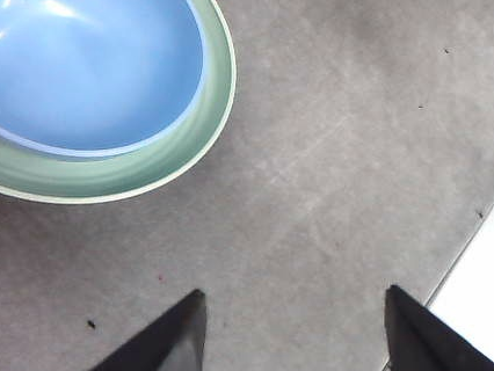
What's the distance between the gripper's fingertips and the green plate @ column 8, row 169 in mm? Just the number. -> 188
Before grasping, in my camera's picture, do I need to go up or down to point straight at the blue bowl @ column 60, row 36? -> up
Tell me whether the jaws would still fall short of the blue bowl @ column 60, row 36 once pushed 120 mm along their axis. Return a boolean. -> True
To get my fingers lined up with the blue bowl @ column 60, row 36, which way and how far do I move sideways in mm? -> left: 139
